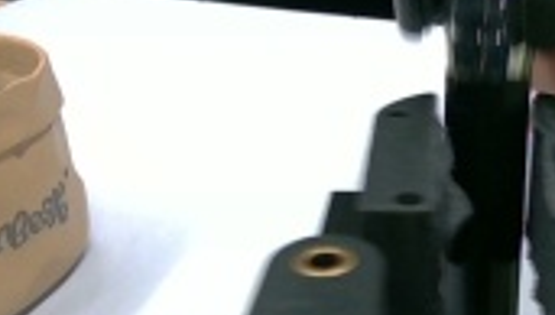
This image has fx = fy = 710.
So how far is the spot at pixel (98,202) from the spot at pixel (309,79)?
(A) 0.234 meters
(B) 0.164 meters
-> (B)
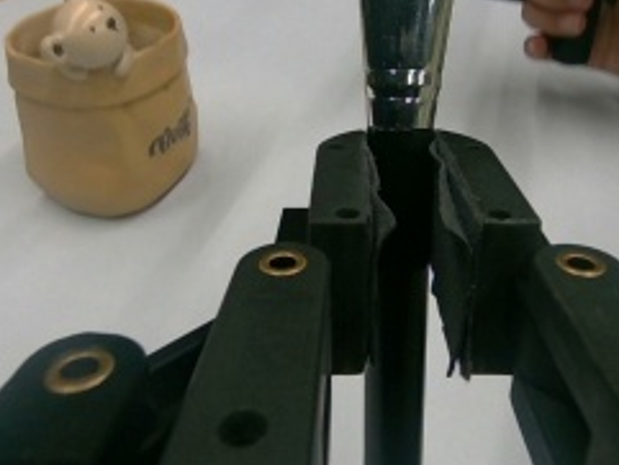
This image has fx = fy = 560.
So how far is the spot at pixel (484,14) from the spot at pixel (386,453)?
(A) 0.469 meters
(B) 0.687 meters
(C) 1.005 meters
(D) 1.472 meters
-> (A)
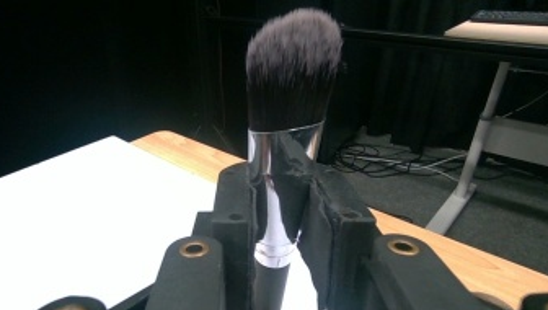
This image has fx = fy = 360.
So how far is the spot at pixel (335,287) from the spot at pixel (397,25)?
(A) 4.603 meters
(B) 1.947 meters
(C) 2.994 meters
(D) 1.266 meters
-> (B)
